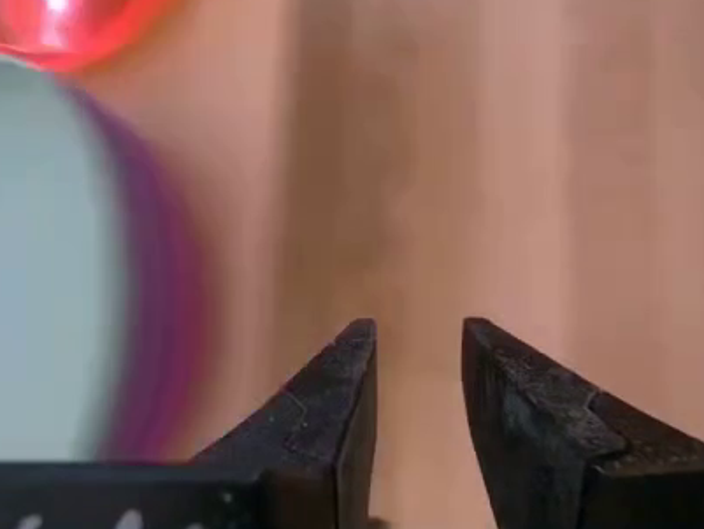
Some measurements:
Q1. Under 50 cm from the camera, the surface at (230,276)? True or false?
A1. true

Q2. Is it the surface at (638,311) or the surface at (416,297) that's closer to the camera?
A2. the surface at (638,311)

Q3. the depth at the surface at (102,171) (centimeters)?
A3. 19.3 cm

